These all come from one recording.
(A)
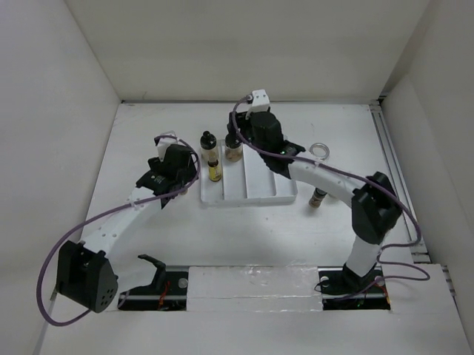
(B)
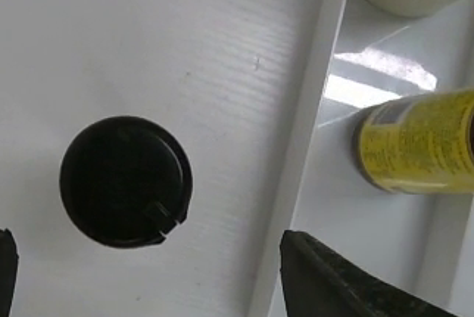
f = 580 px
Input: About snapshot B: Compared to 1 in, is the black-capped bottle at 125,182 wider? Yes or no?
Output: yes
